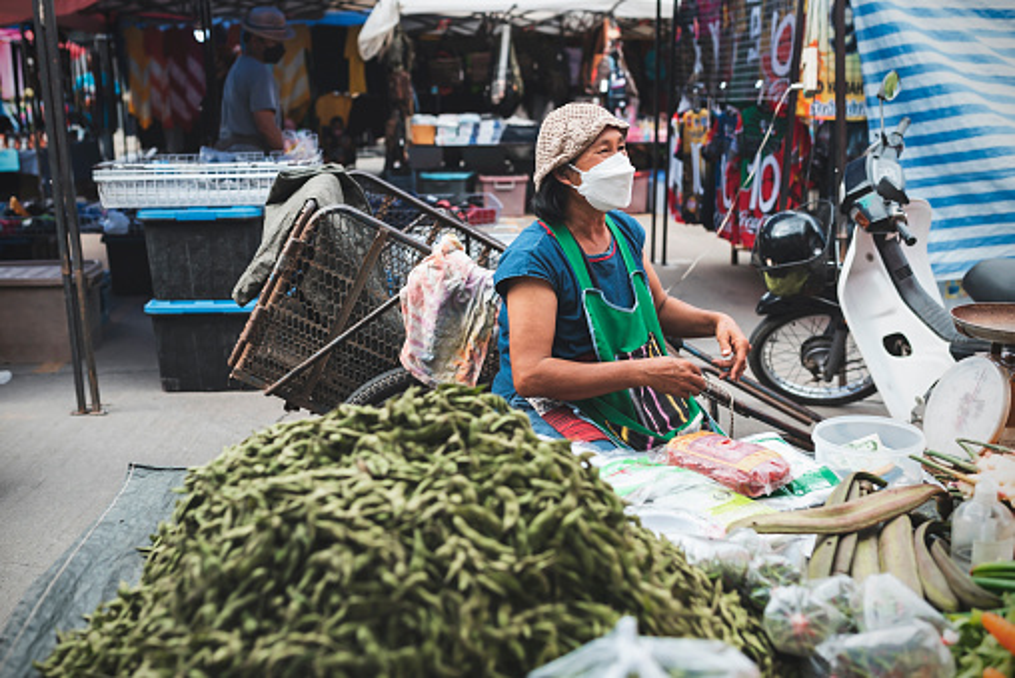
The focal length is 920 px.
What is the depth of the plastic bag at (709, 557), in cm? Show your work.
Edges: (666, 536), (747, 569)
Physical span ≈ 17.6 cm
Apparent span = sqrt((747 - 666)^2 + (569 - 536)^2) = 87 px
Distance = focal length * physical span / apparent span = 920 * 17.6 / 87 = 186.1 cm
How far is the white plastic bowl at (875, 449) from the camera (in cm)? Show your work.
Edges: (811, 437), (923, 452)
Physical span ≈ 32.8 cm
Apparent span = sqrt((923 - 811)^2 + (452 - 437)^2) = 113 px
Distance = focal length * physical span / apparent span = 920 * 32.8 / 113 = 267.0 cm
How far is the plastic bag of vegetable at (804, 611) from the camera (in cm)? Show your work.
Edges: (762, 616), (853, 616)
Physical span ≈ 16.6 cm
Apparent span = 853 - 762 = 91 px
Distance = focal length * physical span / apparent span = 920 * 16.6 / 91 = 167.8 cm
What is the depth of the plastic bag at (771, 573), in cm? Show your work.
Edges: (727, 540), (800, 540)
Physical span ≈ 14.9 cm
Apparent span = 800 - 727 = 73 px
Distance = focal length * physical span / apparent span = 920 * 14.9 / 73 = 187.8 cm
